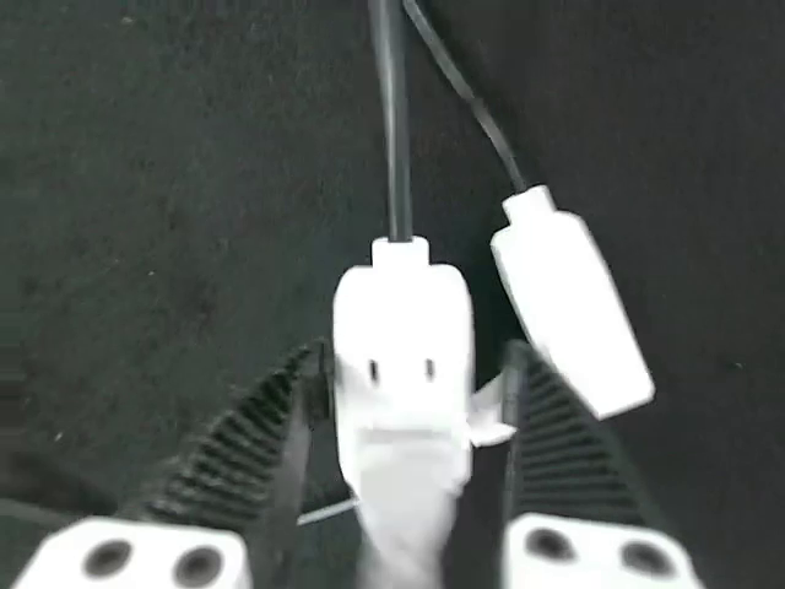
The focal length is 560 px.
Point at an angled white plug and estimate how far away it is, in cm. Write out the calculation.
Position in the image: (555, 273)
Edge pixels: (520, 194), (615, 414)
Size in the image = √((615 - 520)² + (414 - 194)²) = 240 px
Physical size ≈ 5.5 cm
Depth = focal length · physical size / size in the image = 560 · 5.5 / 240 = 12.8 cm
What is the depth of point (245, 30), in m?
0.140
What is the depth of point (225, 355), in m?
0.151
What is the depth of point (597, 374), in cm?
12.5
